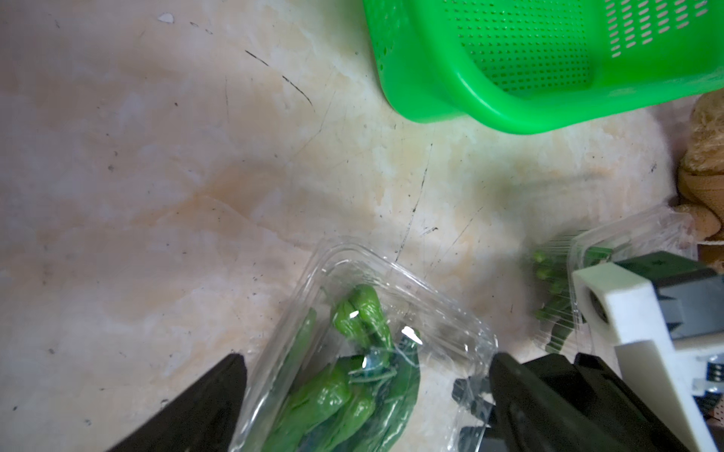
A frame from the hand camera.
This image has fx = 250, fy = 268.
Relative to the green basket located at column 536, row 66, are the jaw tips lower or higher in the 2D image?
The jaw tips are lower in the 2D image.
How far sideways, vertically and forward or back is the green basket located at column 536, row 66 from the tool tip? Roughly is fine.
18 cm right, 11 cm up and 24 cm forward to reach the green basket.
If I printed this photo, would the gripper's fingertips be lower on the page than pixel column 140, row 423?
No.
